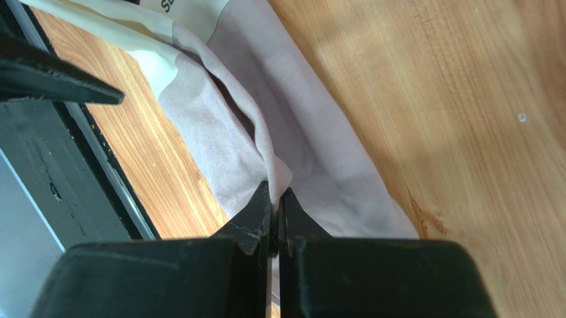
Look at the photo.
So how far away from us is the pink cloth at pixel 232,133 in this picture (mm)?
I'd estimate 142 mm.

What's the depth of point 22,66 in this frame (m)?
Its depth is about 0.085 m.

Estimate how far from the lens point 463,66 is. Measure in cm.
The depth is 11.6 cm.

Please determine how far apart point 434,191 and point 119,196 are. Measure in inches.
I get 9.9 in.

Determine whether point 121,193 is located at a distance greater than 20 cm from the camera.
Yes.

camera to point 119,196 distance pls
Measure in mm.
Looks like 257 mm.

